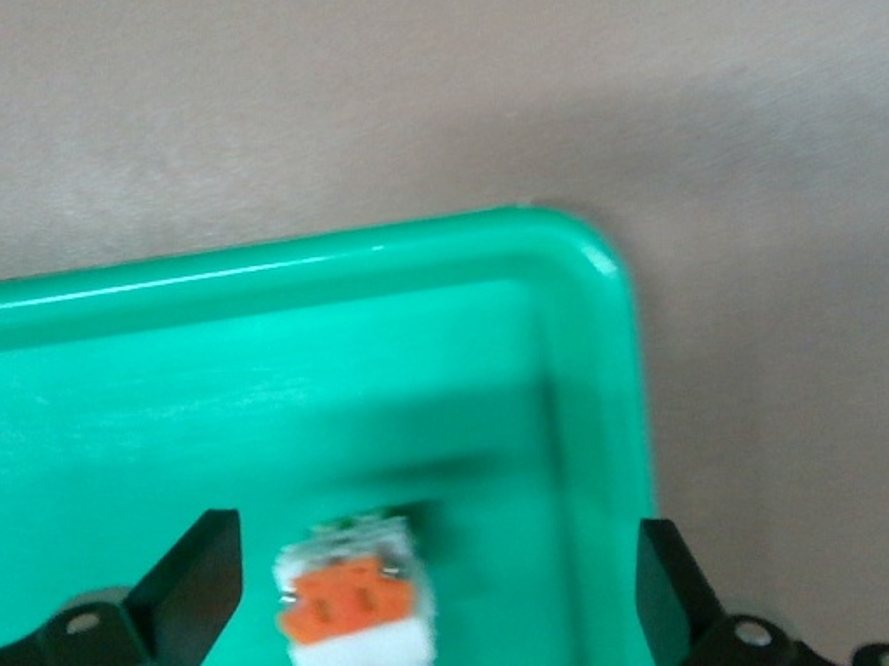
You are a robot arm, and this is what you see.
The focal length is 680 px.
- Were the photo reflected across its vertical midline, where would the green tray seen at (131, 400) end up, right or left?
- Right.
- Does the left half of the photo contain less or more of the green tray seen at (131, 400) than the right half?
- More.
